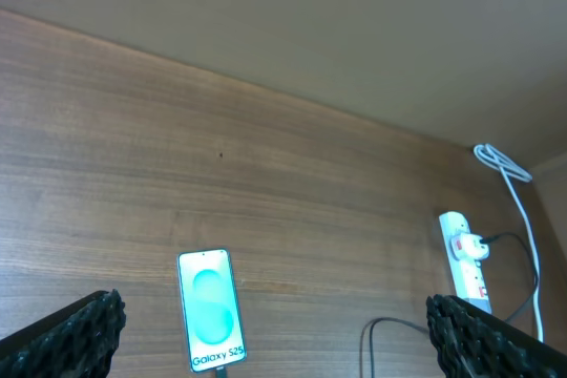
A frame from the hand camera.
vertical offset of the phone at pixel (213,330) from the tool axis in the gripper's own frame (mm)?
274 down
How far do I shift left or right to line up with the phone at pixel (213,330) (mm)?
85 to the left
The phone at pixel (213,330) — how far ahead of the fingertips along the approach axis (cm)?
23
